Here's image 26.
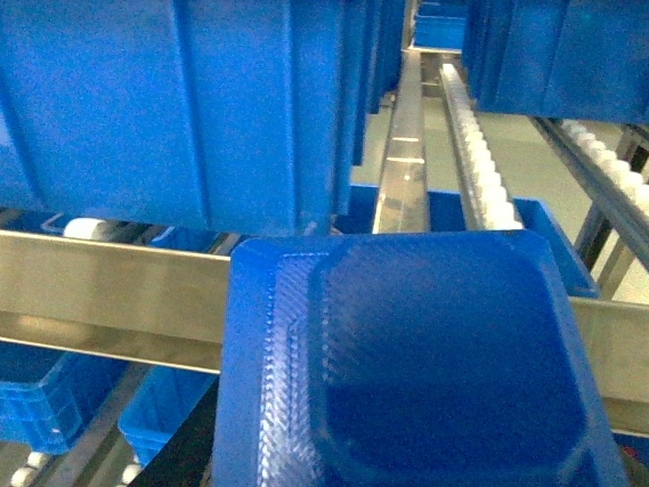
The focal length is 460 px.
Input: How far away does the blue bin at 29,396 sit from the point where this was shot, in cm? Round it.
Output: 71 centimeters
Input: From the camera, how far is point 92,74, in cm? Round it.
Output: 28 centimeters
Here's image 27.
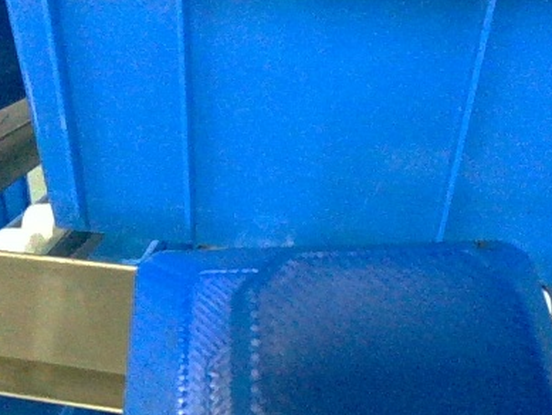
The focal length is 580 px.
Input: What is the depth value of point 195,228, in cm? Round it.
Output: 32 centimeters
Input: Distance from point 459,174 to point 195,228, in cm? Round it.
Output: 14 centimeters
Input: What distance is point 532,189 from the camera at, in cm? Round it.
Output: 28 centimeters
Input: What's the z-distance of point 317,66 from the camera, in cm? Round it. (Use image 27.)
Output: 27 centimeters
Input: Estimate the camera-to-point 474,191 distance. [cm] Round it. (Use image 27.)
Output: 29 centimeters
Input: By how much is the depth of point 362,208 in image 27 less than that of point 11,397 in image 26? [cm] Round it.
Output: 41 centimeters
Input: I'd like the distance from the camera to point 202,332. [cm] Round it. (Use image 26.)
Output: 29 centimeters
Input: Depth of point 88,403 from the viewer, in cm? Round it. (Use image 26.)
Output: 80 centimeters
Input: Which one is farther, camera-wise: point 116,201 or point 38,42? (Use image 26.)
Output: Point 116,201
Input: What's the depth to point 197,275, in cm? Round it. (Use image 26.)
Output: 27 centimeters
